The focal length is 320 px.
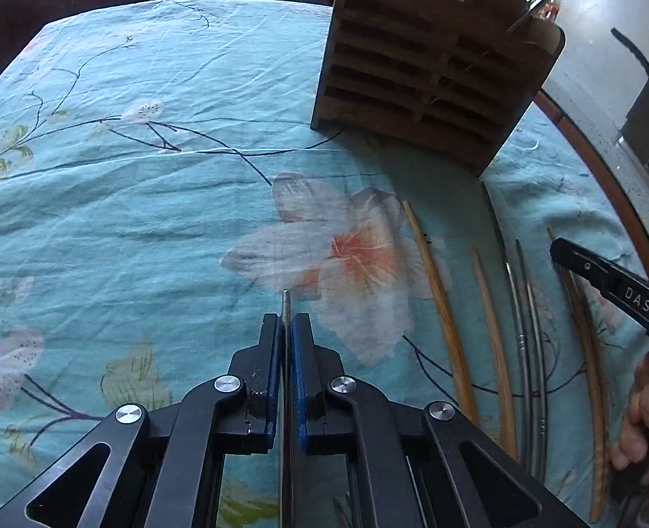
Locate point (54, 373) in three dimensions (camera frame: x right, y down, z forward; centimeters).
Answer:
(-10.7, 4.8, 9.0)

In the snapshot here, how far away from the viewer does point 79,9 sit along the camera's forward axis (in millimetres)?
588

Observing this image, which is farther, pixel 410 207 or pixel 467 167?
pixel 467 167

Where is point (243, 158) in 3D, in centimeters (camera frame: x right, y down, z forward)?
(-4.6, -6.1, 17.2)

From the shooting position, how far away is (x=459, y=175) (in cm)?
21.8

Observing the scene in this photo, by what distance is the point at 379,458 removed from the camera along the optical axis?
0.054 meters

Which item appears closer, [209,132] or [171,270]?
[171,270]

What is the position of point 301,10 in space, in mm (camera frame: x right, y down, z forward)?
(-20, -354, 346)

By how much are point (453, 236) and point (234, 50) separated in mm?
251

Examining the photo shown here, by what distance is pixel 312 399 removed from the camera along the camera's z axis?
0.237ft

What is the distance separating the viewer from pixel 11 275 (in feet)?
0.326

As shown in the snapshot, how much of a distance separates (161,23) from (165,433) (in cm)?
40.8

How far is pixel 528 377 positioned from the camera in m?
0.146

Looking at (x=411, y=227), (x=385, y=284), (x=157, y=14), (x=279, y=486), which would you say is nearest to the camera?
(x=279, y=486)

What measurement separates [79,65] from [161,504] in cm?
34.4

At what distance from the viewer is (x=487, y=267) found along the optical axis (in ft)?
0.587

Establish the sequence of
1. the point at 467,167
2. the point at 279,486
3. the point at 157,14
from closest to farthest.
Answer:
the point at 279,486 < the point at 467,167 < the point at 157,14

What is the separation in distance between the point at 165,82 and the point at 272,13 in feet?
0.764

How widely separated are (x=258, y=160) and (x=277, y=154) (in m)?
0.013

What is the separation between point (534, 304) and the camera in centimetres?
17.4

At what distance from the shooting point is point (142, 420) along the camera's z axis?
0.056 meters

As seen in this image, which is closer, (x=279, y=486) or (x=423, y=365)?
(x=279, y=486)

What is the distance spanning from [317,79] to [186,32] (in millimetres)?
166
